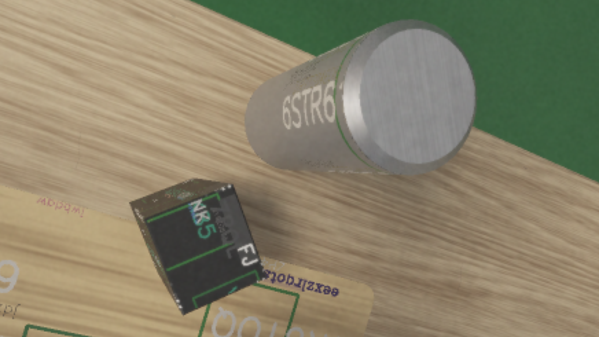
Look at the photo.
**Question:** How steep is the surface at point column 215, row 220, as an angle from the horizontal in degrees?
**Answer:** 0 deg

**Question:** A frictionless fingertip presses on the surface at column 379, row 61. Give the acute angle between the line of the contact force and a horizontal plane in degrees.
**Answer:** 90 deg

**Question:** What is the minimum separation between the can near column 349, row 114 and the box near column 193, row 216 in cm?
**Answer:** 4 cm

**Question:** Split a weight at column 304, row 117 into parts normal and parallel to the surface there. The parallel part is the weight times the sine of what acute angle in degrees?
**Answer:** 90 deg

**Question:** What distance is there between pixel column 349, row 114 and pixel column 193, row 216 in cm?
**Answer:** 7 cm

